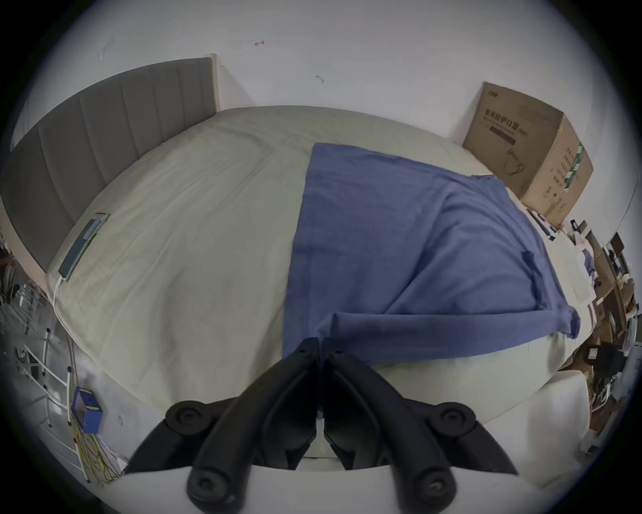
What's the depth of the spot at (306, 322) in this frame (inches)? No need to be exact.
6 in
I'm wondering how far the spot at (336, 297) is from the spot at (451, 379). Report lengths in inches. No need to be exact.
6 in
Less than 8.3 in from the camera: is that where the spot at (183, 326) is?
yes
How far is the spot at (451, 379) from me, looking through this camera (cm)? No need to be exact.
13 cm
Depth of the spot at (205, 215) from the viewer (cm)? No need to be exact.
22 cm
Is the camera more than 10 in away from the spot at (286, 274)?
no
